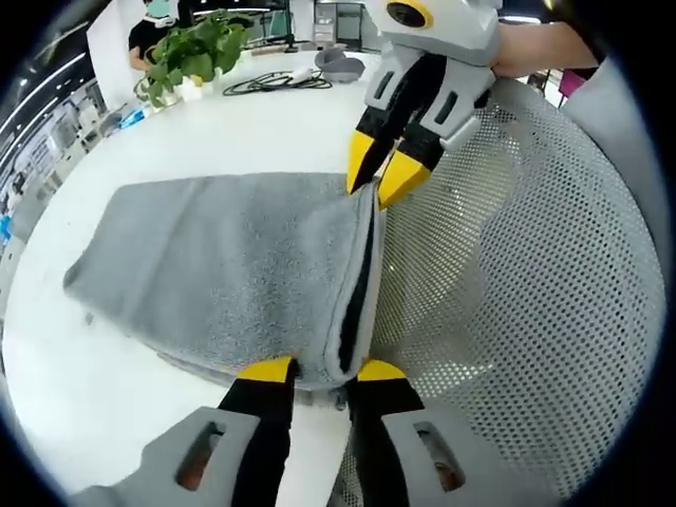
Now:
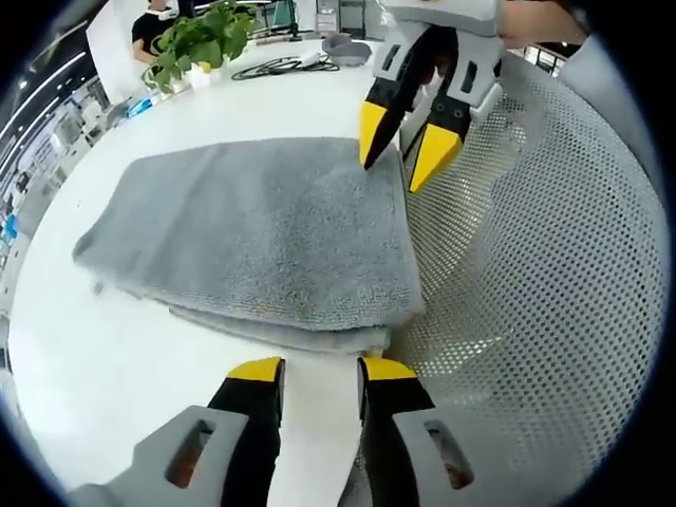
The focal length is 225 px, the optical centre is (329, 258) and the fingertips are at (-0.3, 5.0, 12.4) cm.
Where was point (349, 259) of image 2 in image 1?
[322, 319]
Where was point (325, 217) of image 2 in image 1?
[302, 272]
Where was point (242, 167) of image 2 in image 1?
[223, 206]
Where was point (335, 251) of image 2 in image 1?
[310, 310]
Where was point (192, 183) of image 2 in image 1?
[175, 219]
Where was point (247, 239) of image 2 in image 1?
[227, 293]
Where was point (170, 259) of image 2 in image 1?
[155, 303]
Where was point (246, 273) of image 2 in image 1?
[226, 331]
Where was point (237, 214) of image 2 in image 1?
[217, 263]
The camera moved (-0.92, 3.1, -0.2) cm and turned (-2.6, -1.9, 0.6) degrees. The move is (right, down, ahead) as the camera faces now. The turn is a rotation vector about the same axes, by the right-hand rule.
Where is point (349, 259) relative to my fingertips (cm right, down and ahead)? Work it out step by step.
Same point in image 1: (322, 319)
Lens distortion: small
Without the rotation = (322, 319) rotated by (2.6, 1.9, -0.6) degrees = (330, 308)
Parallax in y = 308 - 259 = 49 px
Pixels from centre = 308 - 258 = 50 px
Depth = (focal length * move down - pixels from centre * move ahead) / parallax = (225 * 3.1 - 50 * (-0.2)) / 49 = (697.5 - (-10)) / 49 = 707.5 / 49 = 14.4 cm
Right of the camera = (x - centre x) * depth / focal length = (349 - 329) * 14.4 / 225 = 1.3 cm
Down from the camera = (y - centre y) * depth / focal length = (259 - 258) * 14.4 / 225 = 0.1 cm
Offset = (right, down, depth) - fingertips = (1.3, 0.1, 14.4) - (-0.3, 5.0, 12.4) = (1.6, -4.9, 2.0) cm
Between the fingers? no
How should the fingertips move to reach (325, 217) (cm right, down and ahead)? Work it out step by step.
Same point in image 1: (302, 272)
Lens distortion: small
Without the rotation = (302, 272) rotated by (2.6, 1.9, -0.6) degrees = (310, 262)
Parallax in y = 262 - 217 = 45 px
Pixels from centre = 262 - 258 = 4 px
Depth = (focal length * move down - pixels from centre * move ahead) / parallax = (225 * 3.1 - 4 * (-0.2)) / 45 = (697.5 - (-0.8)) / 45 = 698.3 / 45 = 15.5 cm
Right of the camera = (x - centre x) * depth / focal length = (325 - 329) * 15.5 / 225 = -0.3 cm
Down from the camera = (y - centre y) * depth / focal length = (217 - 258) * 15.5 / 225 = -2.8 cm
Offset = (right, down, depth) - fingertips = (-0.3, -2.8, 15.5) - (-0.3, 5.0, 12.4) = (0.0, -7.8, 3.1) cm
Between the fingers? no
